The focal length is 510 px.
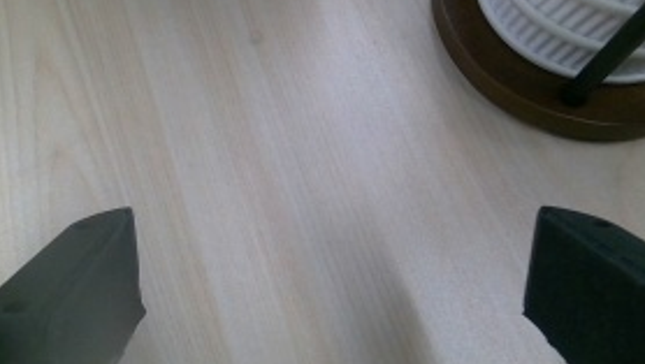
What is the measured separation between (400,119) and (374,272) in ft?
0.175

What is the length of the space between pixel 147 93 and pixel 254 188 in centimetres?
5.4

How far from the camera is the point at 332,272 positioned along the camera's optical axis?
159mm

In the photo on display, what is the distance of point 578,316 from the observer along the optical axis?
0.086 m

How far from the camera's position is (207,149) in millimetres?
172

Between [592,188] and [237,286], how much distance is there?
118 mm

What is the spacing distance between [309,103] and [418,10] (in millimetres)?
54

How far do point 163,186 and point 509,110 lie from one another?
0.118 meters

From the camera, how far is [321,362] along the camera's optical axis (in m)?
0.150

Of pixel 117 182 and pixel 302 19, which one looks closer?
pixel 117 182

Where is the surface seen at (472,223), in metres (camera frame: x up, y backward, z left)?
(-0.013, -0.164, -0.047)

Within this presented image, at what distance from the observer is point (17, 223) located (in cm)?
16.4

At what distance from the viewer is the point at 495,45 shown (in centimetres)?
17.1

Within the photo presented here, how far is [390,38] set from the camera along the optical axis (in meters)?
0.186

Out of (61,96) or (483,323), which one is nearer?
(483,323)

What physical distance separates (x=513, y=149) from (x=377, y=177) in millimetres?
46

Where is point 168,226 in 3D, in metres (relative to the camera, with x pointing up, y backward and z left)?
(-0.015, -0.163, 0.051)

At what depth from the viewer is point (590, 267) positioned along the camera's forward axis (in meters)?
0.083

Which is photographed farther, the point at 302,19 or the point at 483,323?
the point at 302,19

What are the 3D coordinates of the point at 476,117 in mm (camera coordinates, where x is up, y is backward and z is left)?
(22, -175, -52)

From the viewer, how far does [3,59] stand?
0.603ft
